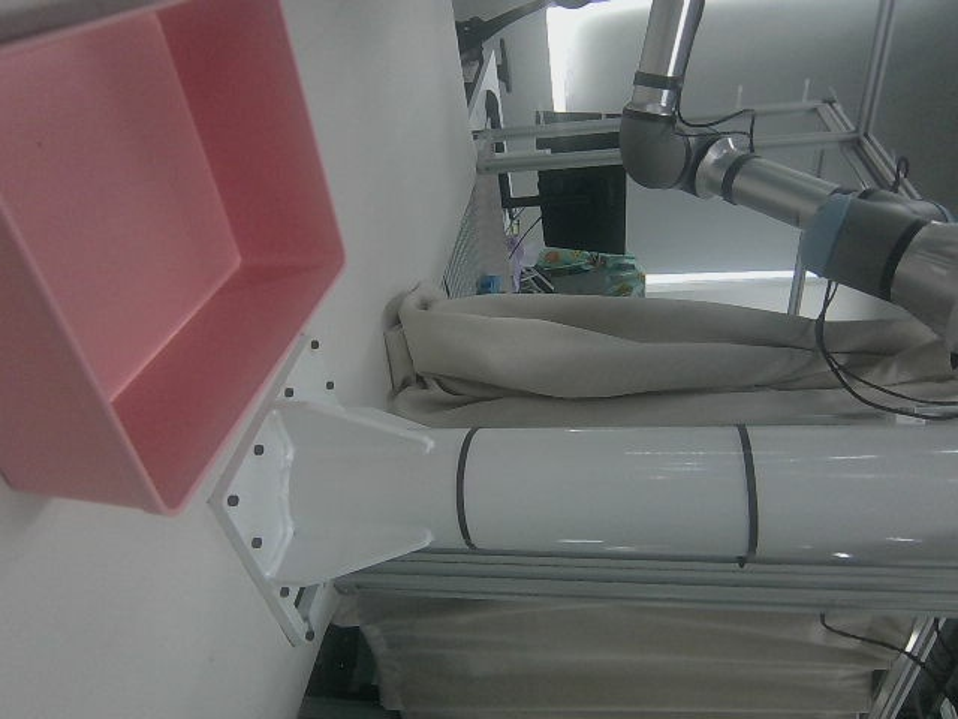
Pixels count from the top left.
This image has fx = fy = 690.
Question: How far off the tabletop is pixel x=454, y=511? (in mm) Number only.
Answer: 187

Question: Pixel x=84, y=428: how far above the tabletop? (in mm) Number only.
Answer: 78

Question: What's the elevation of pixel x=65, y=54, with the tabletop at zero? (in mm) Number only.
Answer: 0

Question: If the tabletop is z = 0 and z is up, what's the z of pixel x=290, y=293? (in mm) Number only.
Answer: 71

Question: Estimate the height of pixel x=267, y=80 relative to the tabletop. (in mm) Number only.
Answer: 78

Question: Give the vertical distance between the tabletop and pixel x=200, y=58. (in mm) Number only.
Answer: 28

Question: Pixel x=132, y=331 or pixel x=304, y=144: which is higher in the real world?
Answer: pixel x=304, y=144

